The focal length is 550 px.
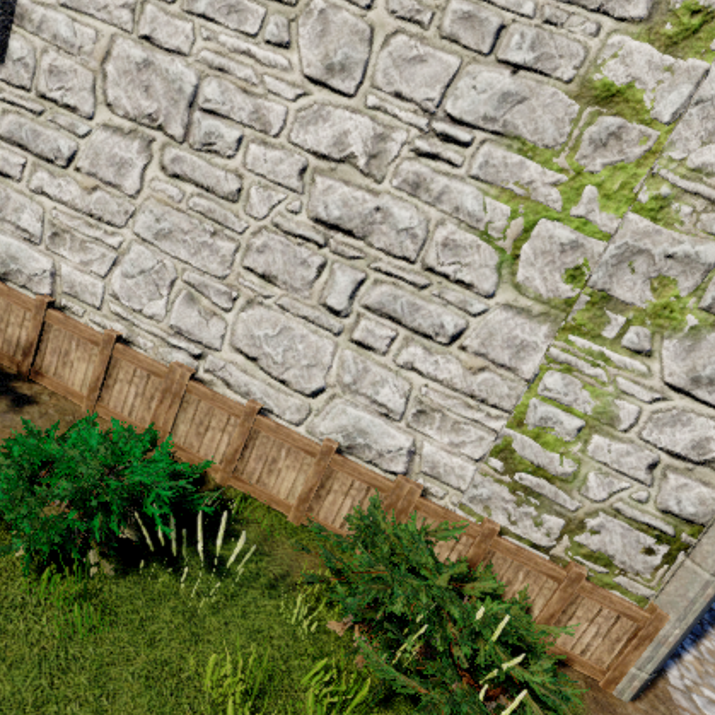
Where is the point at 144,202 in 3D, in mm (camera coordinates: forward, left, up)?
(6300, 2541, 1834)

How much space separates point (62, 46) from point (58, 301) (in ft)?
9.72

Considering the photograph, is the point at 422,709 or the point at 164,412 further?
the point at 164,412

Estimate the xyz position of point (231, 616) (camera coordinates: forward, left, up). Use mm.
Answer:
(4824, 1158, -2351)

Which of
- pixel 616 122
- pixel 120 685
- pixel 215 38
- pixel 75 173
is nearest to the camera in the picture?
pixel 120 685

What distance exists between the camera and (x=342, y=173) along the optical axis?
587cm

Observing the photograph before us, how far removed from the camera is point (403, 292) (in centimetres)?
602

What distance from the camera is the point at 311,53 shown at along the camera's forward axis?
5.68m

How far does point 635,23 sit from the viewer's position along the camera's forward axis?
520cm

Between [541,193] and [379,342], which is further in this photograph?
[379,342]

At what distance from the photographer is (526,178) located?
5.60 m

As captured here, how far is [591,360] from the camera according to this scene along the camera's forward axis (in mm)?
5816

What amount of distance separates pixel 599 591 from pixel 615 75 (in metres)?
5.20

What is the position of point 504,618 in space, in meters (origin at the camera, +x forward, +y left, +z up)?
(4.64, -1.20, -2.18)

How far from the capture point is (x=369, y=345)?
6198 millimetres

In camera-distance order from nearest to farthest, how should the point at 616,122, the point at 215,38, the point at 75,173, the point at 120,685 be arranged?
the point at 120,685, the point at 616,122, the point at 215,38, the point at 75,173

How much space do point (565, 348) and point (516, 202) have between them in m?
1.58

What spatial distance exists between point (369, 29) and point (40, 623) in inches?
240

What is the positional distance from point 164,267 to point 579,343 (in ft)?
15.5

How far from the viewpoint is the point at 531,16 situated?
5.31m

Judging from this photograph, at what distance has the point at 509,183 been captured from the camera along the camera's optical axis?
5633 millimetres

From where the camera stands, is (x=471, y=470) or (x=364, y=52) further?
(x=471, y=470)

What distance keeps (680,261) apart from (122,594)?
5.96 meters
